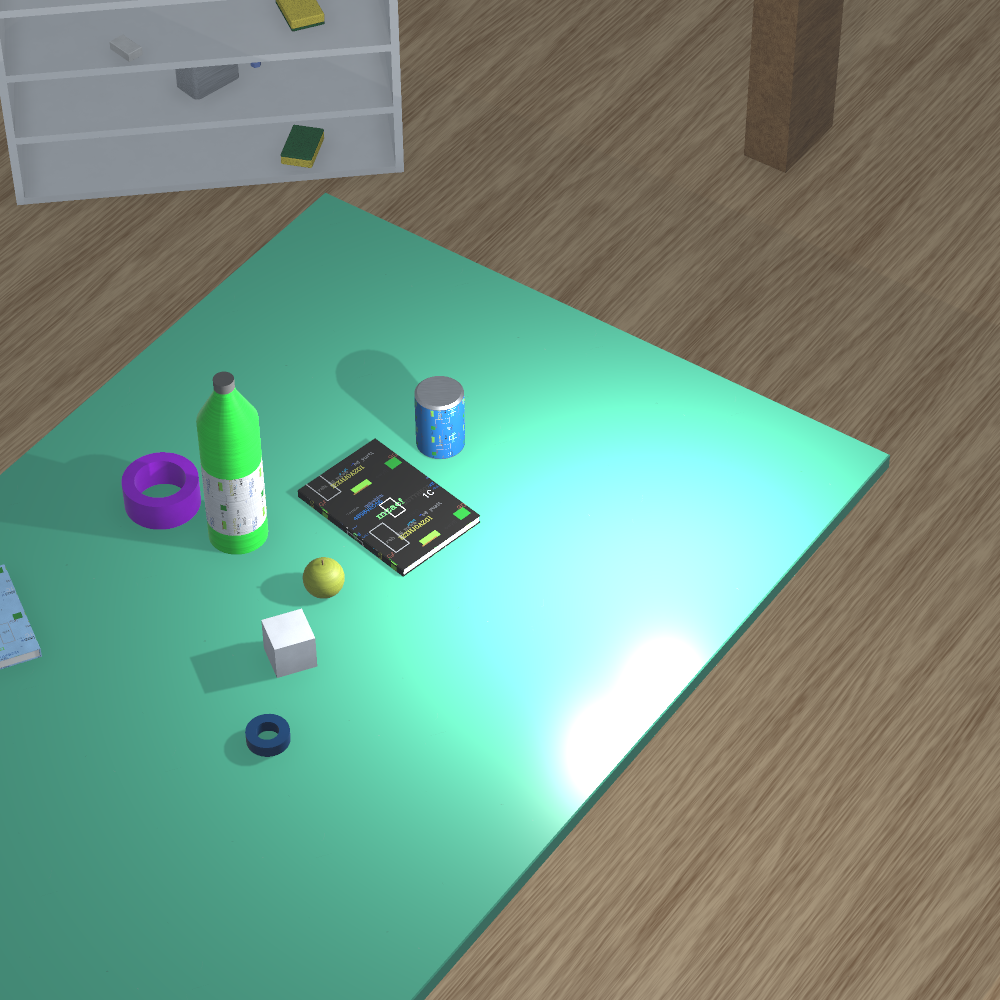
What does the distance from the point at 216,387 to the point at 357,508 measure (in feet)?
1.140

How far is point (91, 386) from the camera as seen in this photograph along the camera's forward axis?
586.4 cm

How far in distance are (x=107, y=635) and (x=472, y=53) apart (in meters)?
2.523

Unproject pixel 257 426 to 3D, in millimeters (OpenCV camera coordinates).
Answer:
(-343, -104, 4357)

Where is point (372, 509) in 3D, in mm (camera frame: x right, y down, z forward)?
(-188, 14, 4537)

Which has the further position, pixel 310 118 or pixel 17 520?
pixel 310 118

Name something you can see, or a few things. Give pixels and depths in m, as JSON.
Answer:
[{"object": "book", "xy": [389, 507], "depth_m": 4.540}, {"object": "bottle", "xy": [232, 469], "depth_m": 4.370}]

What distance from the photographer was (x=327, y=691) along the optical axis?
14.140 feet

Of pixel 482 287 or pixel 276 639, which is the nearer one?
pixel 276 639

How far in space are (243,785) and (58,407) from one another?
1.793m

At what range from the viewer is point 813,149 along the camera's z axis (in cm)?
634.5

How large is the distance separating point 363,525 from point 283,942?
74.3 cm

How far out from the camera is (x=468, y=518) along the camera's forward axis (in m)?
4.523

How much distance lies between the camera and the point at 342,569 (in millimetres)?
4419

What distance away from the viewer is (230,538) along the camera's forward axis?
4471mm

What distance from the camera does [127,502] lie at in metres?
4.526

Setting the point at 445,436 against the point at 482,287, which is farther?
the point at 482,287

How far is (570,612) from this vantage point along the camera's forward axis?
4411 mm
